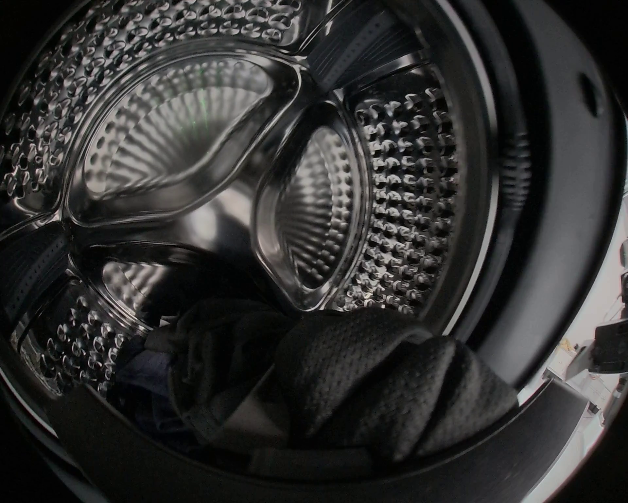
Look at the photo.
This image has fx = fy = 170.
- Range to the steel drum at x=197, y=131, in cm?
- 14.9 cm
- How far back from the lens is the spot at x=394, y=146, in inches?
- 8.4 in
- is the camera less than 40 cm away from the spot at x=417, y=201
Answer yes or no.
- yes
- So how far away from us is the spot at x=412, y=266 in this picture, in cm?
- 24.0 cm
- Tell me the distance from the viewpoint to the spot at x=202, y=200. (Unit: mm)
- 161 mm
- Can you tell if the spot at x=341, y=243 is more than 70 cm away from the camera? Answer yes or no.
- no
